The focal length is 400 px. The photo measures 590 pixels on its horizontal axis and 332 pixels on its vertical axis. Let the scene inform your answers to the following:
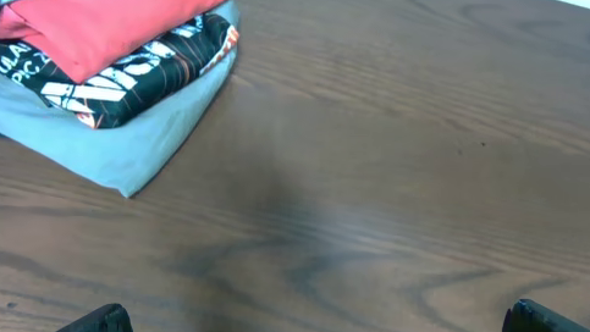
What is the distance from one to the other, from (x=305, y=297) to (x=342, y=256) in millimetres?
53

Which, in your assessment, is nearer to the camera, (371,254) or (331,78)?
(371,254)

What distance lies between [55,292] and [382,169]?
0.327 metres

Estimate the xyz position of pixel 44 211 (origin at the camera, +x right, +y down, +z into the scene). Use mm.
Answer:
(-219, 41, 358)

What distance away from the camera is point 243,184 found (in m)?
0.402

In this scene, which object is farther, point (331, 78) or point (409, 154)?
point (331, 78)

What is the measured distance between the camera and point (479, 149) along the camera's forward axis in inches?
18.72

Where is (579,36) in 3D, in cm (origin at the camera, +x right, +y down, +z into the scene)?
(47.8, -21.9, 64.0)

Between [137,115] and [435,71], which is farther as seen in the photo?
[435,71]

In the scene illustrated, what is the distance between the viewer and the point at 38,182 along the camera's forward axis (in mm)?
371

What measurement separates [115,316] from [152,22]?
0.347 m

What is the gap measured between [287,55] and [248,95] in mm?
85

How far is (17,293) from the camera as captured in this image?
1.053ft

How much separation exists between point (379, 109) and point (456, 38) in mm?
206

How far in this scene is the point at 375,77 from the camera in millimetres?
512

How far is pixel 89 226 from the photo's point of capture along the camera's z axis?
0.357 m

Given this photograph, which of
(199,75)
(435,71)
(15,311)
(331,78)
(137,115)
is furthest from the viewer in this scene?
(435,71)

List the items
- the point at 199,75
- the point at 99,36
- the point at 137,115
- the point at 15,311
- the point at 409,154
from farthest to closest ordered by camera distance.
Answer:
the point at 409,154
the point at 199,75
the point at 137,115
the point at 99,36
the point at 15,311

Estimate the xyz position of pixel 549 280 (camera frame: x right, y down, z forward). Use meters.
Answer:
(0.269, 0.121, 0.396)

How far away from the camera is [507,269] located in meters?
0.396

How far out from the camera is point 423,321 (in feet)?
1.166

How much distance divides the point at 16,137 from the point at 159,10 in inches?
6.57

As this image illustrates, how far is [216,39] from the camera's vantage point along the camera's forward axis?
42.1cm
